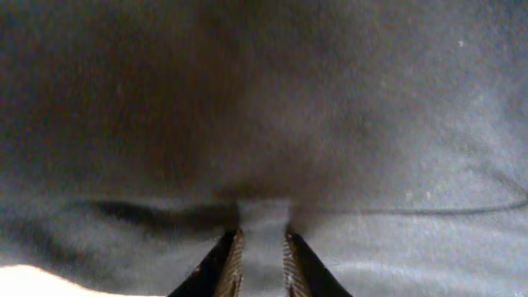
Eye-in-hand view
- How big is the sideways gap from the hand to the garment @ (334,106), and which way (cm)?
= right 2.3
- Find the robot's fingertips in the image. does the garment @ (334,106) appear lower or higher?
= higher
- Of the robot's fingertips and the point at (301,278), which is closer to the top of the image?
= the robot's fingertips
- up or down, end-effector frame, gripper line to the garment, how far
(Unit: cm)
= up 4.7
